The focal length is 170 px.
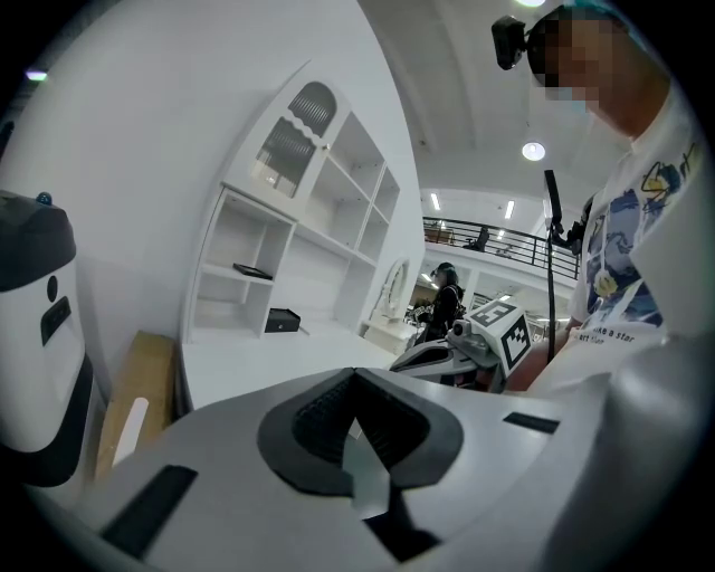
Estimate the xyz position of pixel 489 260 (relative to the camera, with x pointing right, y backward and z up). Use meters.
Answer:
(3.185, -3.408, 0.584)

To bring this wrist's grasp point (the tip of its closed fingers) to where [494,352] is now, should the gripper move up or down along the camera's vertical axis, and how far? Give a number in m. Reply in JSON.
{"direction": "down", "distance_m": 0.025}

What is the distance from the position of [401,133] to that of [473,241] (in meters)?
3.869

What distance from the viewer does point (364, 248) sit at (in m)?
1.167

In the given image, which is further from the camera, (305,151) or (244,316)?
(244,316)

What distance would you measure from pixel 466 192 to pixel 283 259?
19.772 ft

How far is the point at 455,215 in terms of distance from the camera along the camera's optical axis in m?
4.744

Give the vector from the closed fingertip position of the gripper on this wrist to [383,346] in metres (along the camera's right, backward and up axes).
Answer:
(0.252, -1.454, -0.545)

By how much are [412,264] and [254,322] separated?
2.057 m

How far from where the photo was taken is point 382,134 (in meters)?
1.089

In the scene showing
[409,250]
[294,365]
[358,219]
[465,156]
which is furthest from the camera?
[465,156]

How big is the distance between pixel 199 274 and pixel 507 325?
666 mm

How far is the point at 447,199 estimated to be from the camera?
471.3 cm

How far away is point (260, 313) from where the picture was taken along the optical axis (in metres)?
0.617

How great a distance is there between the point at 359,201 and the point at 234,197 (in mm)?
684

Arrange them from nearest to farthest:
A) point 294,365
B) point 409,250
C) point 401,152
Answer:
point 294,365, point 401,152, point 409,250

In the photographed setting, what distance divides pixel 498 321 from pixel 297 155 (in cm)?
70.7

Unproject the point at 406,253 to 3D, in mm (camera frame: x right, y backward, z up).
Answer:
(598, -1981, 391)

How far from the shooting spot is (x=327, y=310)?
121.4cm

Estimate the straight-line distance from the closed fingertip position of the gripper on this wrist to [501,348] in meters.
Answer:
0.155

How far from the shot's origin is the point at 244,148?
1.142 ft

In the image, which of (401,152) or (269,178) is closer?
(269,178)

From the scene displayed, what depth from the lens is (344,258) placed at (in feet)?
3.940

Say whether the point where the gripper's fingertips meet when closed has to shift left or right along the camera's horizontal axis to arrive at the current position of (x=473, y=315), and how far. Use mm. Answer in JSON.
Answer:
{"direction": "right", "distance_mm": 158}

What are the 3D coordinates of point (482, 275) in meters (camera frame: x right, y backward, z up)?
(3.081, -3.594, 0.242)

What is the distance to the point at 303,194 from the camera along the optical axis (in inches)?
21.90
